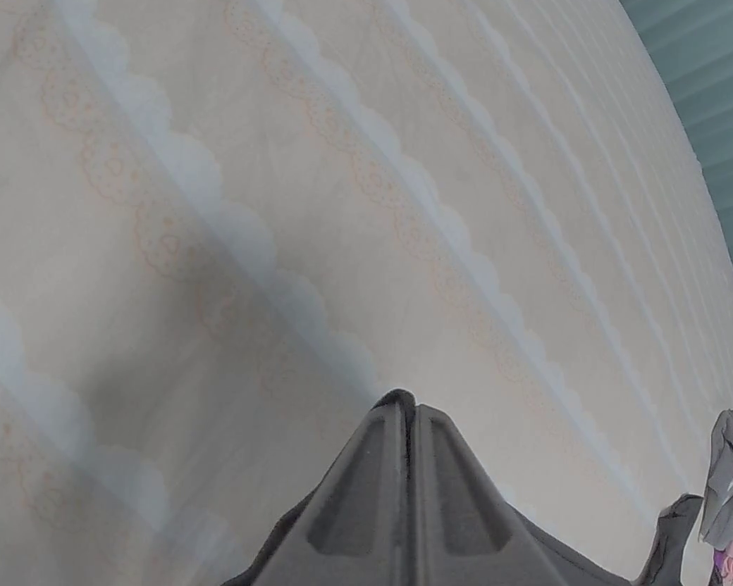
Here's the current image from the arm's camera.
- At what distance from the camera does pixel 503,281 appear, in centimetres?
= 18.7
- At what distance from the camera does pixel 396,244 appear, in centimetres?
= 15.3
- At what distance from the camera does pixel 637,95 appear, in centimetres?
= 44.6
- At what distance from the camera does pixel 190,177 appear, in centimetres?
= 11.2
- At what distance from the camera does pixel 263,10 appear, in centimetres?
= 12.8
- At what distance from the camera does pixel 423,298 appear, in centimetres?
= 15.8
